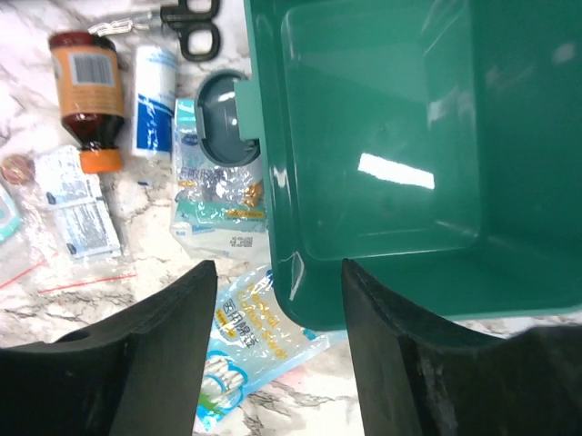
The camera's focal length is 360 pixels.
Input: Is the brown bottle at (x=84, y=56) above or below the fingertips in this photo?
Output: above
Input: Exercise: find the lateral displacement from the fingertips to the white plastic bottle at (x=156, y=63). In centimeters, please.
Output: left: 9.5cm
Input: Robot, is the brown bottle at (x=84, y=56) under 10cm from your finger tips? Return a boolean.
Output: false
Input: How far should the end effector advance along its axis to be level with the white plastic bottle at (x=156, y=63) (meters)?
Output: 0.180m
